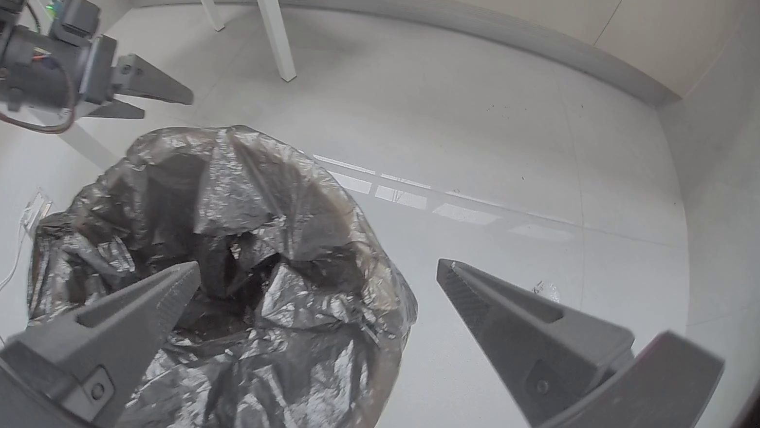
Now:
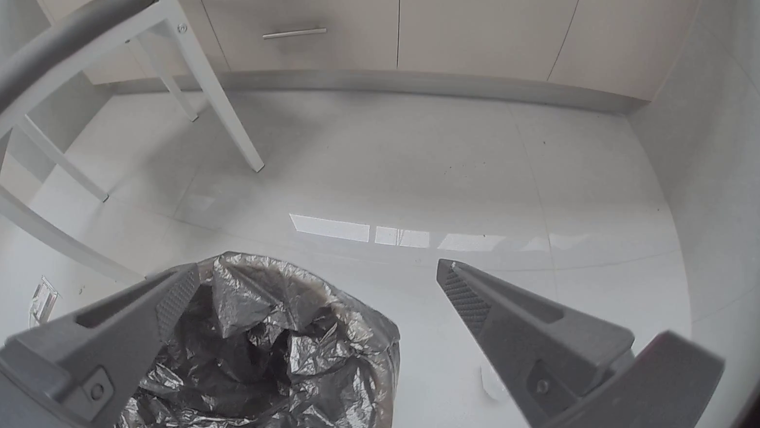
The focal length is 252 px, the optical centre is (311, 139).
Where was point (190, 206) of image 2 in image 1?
[209, 111]
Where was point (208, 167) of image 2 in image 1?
[233, 74]
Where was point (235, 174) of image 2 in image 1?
[263, 82]
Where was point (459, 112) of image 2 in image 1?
[504, 58]
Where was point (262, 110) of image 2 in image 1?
[297, 25]
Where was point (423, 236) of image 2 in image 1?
[462, 167]
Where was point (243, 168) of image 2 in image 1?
[271, 78]
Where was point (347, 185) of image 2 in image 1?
[386, 105]
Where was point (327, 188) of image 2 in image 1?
[364, 105]
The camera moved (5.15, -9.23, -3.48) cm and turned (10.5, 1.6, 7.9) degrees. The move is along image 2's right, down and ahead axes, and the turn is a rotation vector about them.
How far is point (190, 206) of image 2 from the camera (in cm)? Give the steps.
In image 1: (209, 111)
Lens distortion: too large to triangulate
Estimated depth ≈ 54.5 cm
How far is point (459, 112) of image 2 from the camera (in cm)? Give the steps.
In image 1: (504, 58)
Lens distortion: too large to triangulate
Estimated depth ≈ 59.7 cm
